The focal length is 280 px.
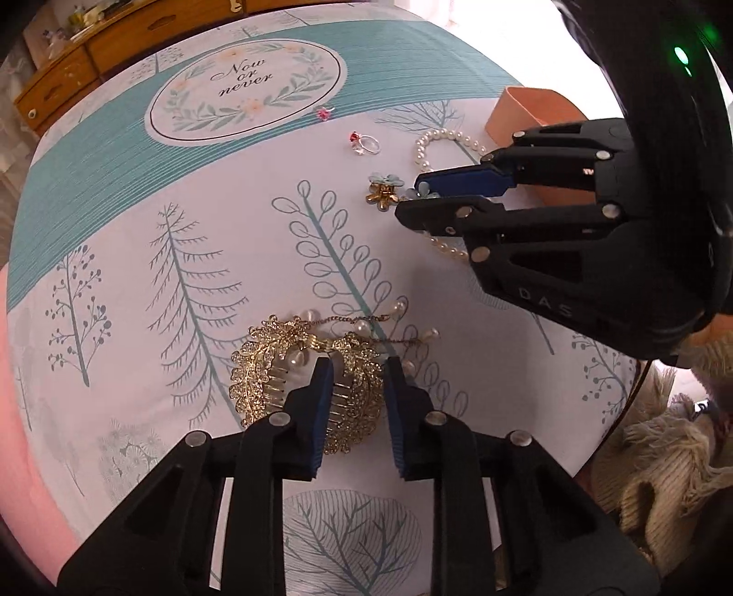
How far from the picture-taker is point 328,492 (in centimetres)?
11.3

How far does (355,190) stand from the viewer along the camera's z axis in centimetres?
16.4

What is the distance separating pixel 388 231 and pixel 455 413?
107mm

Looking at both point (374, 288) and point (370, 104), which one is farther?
point (370, 104)

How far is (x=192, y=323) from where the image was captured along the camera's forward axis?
0.130 meters

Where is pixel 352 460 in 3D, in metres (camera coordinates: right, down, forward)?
(-0.003, 0.084, 0.119)

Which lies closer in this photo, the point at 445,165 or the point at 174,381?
the point at 174,381

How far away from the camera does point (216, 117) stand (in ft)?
0.577

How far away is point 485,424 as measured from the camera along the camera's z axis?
130 millimetres

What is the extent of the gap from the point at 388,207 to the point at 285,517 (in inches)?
7.17

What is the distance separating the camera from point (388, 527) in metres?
0.108

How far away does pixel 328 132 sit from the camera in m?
0.178

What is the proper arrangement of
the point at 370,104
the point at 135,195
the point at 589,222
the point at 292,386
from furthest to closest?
the point at 370,104
the point at 135,195
the point at 292,386
the point at 589,222

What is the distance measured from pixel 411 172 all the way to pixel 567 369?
171mm

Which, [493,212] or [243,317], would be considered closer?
[493,212]

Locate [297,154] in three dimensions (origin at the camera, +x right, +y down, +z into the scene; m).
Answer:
(-0.040, -0.089, 0.169)

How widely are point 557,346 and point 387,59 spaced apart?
1.015 feet

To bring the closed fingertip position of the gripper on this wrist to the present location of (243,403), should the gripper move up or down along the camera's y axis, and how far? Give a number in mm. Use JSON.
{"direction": "down", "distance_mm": 21}

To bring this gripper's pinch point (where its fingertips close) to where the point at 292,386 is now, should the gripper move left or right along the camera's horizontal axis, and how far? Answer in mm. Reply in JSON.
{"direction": "left", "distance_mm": 31}

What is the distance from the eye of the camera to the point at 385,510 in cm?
11.2

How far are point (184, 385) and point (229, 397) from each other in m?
0.026

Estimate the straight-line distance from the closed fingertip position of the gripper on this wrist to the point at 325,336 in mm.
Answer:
20

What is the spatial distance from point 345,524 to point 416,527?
3.9cm

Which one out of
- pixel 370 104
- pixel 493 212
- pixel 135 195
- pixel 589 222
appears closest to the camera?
pixel 589 222

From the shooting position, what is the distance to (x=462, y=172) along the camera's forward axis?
13.2cm

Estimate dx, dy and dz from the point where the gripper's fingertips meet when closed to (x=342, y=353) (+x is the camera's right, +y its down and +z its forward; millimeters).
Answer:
(-7, -4, 2)

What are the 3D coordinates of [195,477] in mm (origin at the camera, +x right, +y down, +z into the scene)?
(-41, 47, 50)
